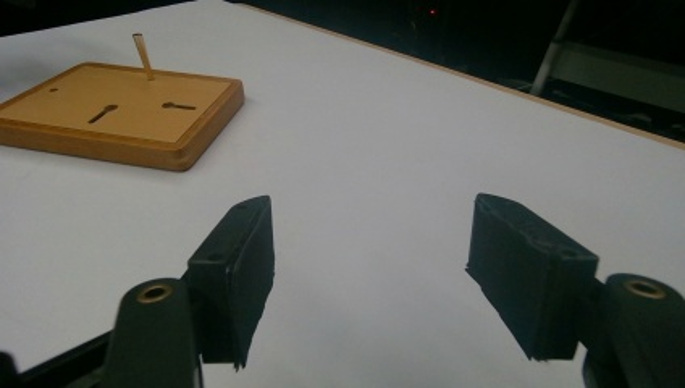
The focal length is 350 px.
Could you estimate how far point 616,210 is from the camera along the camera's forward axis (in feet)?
0.849

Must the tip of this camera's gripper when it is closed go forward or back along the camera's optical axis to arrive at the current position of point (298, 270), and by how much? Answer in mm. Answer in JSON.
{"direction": "forward", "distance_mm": 91}

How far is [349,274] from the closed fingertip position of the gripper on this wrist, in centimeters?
9.9

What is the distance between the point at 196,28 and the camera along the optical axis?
478 millimetres

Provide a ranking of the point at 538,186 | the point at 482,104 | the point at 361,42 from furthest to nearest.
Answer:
the point at 361,42
the point at 482,104
the point at 538,186

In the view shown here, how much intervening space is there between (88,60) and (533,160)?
1.534 feet

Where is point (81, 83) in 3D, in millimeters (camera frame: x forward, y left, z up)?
(320, 239, 103)

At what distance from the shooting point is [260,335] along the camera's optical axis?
0.570ft

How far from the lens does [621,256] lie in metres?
0.227

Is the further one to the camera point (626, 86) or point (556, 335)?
point (626, 86)

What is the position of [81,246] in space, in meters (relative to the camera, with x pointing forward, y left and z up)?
(0.205, 0.153, -0.030)

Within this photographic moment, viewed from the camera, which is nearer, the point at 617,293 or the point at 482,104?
the point at 617,293

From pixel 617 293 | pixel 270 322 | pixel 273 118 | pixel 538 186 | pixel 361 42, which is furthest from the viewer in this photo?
pixel 361 42

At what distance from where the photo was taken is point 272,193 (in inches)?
9.79

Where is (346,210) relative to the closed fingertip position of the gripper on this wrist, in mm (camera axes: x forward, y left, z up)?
(129, 5, -3)

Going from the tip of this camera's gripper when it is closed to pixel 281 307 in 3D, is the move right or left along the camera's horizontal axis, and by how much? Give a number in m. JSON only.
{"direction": "left", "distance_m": 0.040}

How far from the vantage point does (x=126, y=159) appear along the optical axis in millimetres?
258

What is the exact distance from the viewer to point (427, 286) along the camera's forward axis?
20.1 cm

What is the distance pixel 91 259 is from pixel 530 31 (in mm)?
1853

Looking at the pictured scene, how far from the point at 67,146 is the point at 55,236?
0.287 feet

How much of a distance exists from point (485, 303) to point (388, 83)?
268 millimetres

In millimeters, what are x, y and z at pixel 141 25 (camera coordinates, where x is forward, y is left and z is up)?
(474, 272, 231)

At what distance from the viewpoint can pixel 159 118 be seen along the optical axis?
28.2 centimetres

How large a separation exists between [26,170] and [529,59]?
1.864 metres

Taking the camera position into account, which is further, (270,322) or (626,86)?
(626,86)

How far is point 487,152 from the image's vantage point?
30.4 cm
